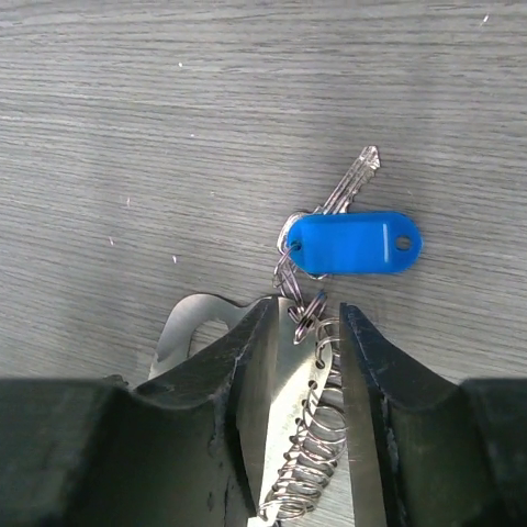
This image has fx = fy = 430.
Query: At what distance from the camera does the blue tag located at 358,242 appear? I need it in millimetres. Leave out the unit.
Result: 147
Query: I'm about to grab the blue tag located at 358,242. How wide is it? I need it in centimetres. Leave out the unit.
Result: 2.1
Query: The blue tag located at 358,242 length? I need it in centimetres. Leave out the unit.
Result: 4.8
